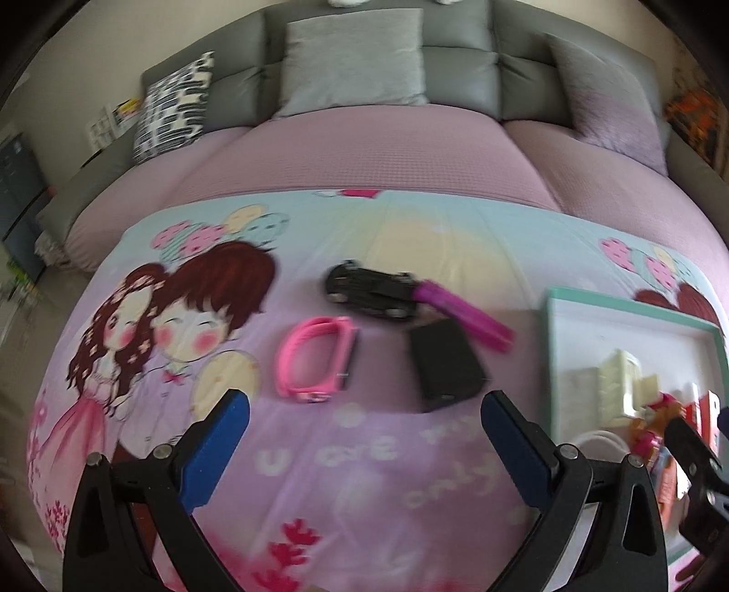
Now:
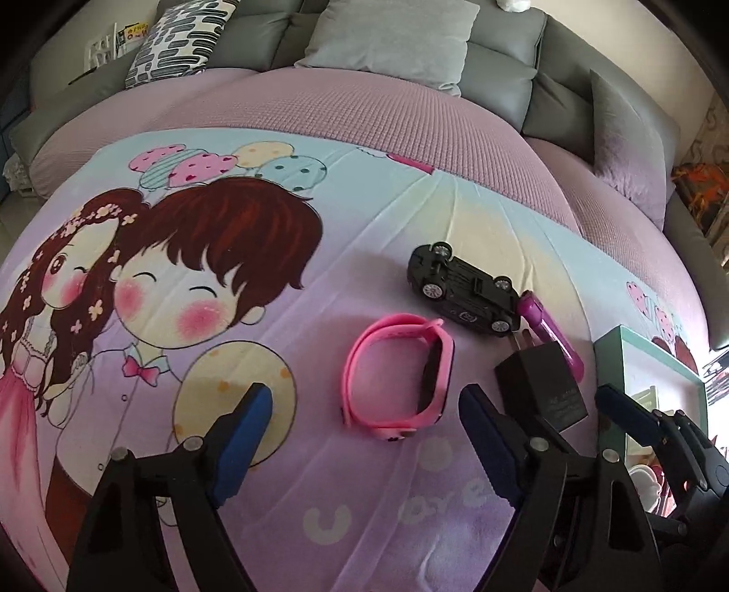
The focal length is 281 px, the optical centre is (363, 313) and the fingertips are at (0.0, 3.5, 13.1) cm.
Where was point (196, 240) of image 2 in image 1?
[202, 293]
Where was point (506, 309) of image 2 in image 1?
[402, 298]
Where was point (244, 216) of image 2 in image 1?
[228, 273]
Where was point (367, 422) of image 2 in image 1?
[291, 389]
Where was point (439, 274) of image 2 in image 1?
[341, 285]
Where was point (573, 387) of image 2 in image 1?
[465, 356]
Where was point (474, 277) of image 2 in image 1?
[372, 280]
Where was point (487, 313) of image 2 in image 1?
[386, 304]
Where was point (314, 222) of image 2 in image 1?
[271, 266]
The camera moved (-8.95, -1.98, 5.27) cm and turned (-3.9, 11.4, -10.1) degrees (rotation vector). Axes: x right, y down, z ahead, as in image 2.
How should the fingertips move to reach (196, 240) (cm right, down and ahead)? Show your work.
In image 1: (202, 293)
Lens distortion: too large to triangulate
Estimated depth ≈ 15.1 cm
Right of the camera ≈ -10.6 cm
Down from the camera ≈ -4.7 cm
From the fingertips = (right, down, depth) - fingertips = (-10.6, -4.7, 15.1) - (0.0, 3.5, 13.1) = (-10.6, -8.2, 2.0) cm
Would closing now pinch that exact spot? no
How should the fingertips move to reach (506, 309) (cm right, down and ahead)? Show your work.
In image 1: (402, 298)
Lens distortion: too large to triangulate
Estimated depth ≈ 14.1 cm
Right of the camera ≈ 7.9 cm
Down from the camera ≈ -0.2 cm
From the fingertips = (right, down, depth) - fingertips = (7.9, -0.2, 14.1) - (0.0, 3.5, 13.1) = (7.9, -3.7, 1.0) cm
Would closing now pinch that exact spot? no
